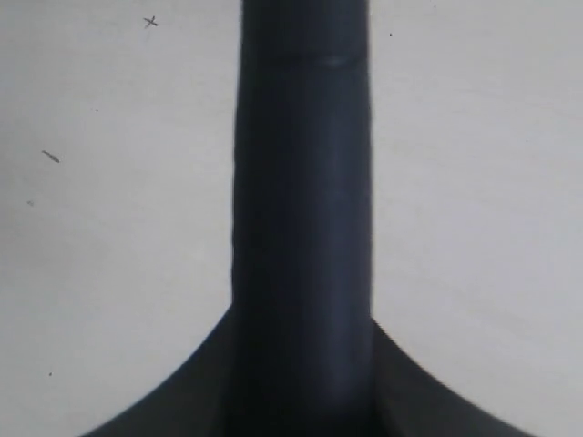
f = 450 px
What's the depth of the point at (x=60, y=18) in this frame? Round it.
Roughly 12 in from the viewpoint.
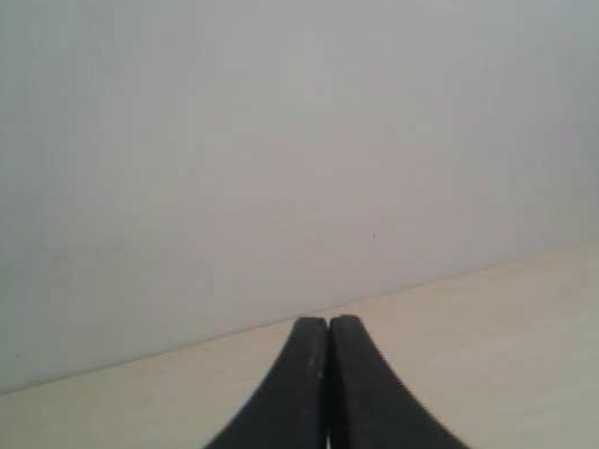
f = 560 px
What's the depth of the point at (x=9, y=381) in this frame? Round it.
Roughly 28 in from the viewpoint.
